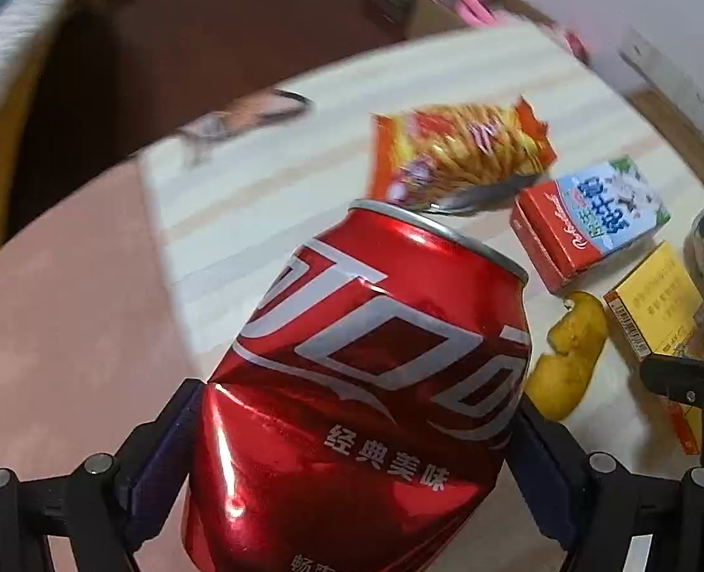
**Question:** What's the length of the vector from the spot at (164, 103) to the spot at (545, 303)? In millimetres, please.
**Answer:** around 1115 mm

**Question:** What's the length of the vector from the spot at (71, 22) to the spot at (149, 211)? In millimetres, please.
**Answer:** around 2268 mm

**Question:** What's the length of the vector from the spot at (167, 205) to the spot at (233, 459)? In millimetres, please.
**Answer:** around 208 mm

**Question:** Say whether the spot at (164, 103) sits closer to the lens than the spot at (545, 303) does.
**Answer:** no

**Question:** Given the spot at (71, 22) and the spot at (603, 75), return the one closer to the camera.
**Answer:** the spot at (603, 75)

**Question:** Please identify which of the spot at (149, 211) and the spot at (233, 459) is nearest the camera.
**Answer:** the spot at (233, 459)

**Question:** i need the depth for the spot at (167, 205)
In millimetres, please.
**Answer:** around 237 mm

